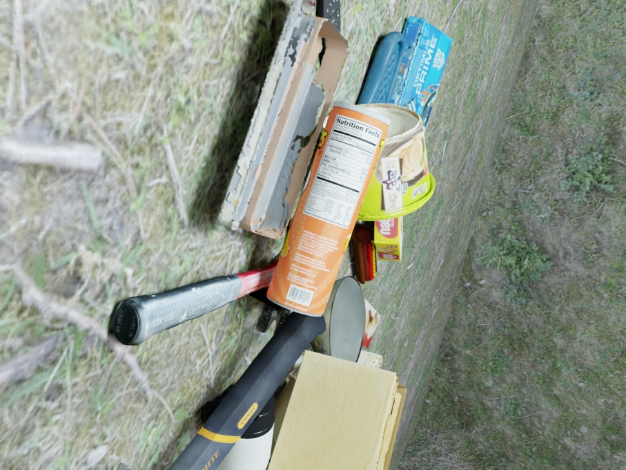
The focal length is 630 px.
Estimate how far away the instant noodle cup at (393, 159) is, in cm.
74.8
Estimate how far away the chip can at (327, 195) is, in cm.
64.9
